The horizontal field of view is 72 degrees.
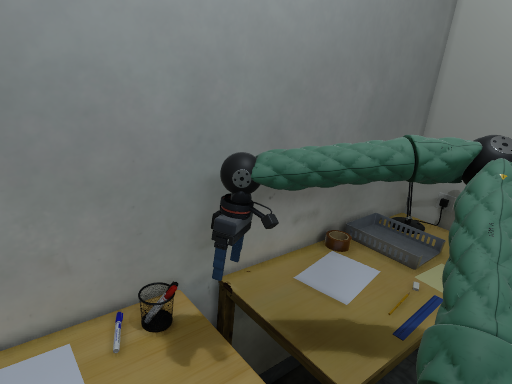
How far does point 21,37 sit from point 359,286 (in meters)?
1.19

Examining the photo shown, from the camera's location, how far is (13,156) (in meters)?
0.74

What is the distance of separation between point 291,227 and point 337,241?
0.722ft

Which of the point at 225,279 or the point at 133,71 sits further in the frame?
the point at 225,279

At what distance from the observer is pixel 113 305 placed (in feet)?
3.29

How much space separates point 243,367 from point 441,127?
152.3 centimetres

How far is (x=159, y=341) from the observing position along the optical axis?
91.2cm

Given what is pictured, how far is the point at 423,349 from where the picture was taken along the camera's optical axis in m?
0.48

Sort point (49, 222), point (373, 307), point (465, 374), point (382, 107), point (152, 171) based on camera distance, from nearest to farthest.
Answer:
point (465, 374) < point (49, 222) < point (152, 171) < point (373, 307) < point (382, 107)

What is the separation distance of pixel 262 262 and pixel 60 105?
0.87m

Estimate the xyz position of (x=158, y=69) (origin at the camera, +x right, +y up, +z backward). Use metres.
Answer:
(-0.240, 0.301, -0.868)

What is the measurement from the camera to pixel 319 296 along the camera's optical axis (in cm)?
118.0

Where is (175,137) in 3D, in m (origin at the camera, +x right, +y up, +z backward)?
(-0.218, 0.148, -0.956)

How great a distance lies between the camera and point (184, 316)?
1008 mm

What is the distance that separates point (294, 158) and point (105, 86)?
0.47 metres

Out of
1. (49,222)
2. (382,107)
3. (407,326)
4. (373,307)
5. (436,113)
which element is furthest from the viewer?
(436,113)

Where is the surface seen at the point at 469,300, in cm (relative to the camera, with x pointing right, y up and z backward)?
(29.6, -15.0, -48.9)

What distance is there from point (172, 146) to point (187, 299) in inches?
18.44

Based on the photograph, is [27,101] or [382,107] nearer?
[27,101]

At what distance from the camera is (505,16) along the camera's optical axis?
4.926ft

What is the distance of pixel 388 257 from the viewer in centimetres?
147.2

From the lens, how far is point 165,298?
0.93m
